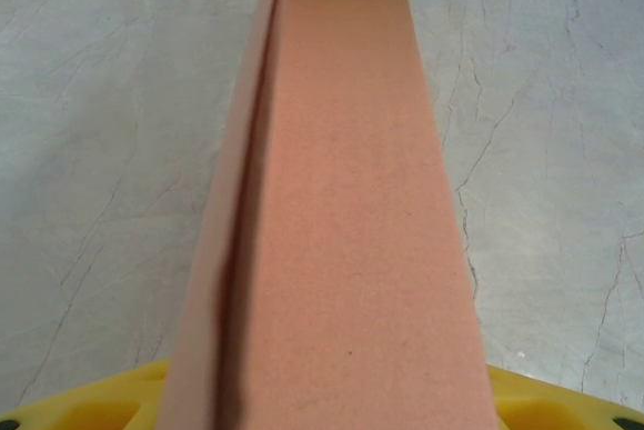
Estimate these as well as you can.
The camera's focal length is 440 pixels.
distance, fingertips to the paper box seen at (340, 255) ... 4.6 cm
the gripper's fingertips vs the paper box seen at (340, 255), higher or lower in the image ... lower
